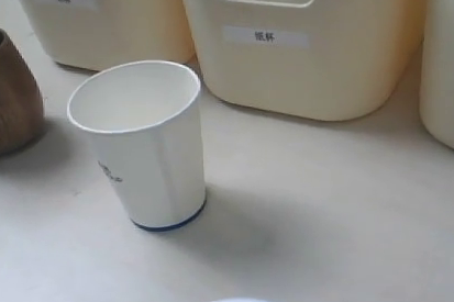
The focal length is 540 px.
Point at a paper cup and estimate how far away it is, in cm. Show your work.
Position in the image: (135, 110)
Endpoints: (132, 62), (139, 226)
Size in the image = sqrt((139 - 132)^2 + (226 - 62)^2) = 164 px
Actual size: about 9.9 cm
Distance = focal length * actual size / size in the image = 540 * 9.9 / 164 = 32.6 cm
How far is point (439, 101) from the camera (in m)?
0.346
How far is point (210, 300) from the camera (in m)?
0.300
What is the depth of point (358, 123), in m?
0.396
